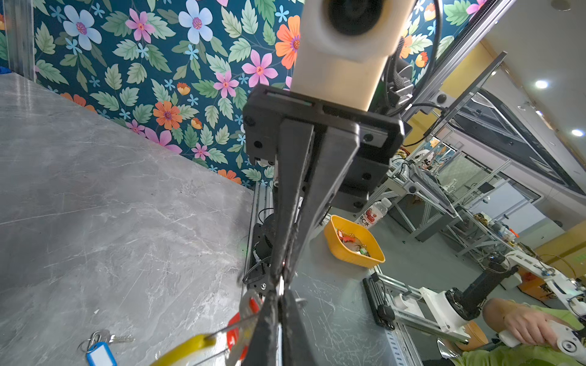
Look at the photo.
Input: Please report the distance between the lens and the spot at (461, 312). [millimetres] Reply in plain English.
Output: Estimated at 752 mm.
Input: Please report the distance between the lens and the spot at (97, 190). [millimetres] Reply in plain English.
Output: Estimated at 440 mm.
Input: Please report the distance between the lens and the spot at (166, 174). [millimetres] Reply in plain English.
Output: Estimated at 577 mm.
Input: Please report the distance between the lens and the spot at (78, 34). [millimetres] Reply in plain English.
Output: Estimated at 547 mm.
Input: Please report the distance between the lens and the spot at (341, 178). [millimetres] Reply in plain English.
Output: Estimated at 114 mm.
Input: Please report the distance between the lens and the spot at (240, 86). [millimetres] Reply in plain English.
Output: Estimated at 628 mm.
